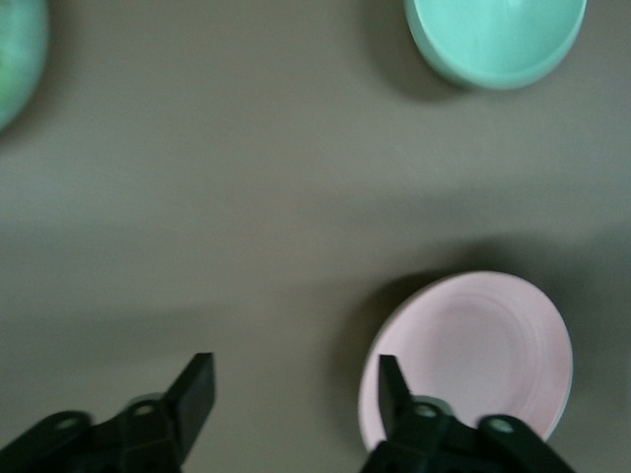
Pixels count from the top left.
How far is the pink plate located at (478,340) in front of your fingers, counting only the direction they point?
approx. 16.8 cm

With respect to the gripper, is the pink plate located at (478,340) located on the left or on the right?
right

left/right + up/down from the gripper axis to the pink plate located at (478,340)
15.1 cm to the right and 4.0 cm down

